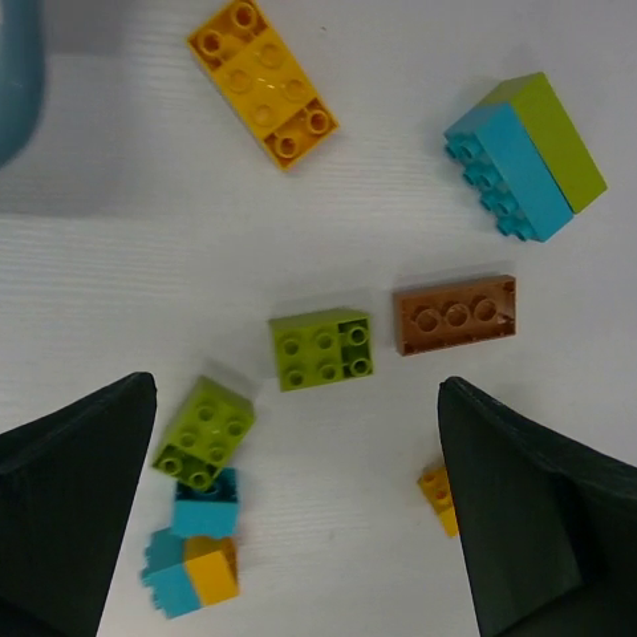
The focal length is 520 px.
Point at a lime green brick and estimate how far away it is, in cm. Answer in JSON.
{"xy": [536, 105], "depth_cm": 21.8}
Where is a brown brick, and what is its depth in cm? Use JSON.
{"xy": [442, 317], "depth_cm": 26.6}
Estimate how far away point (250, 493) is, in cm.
28.5
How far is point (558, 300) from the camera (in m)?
0.285
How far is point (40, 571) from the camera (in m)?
0.089
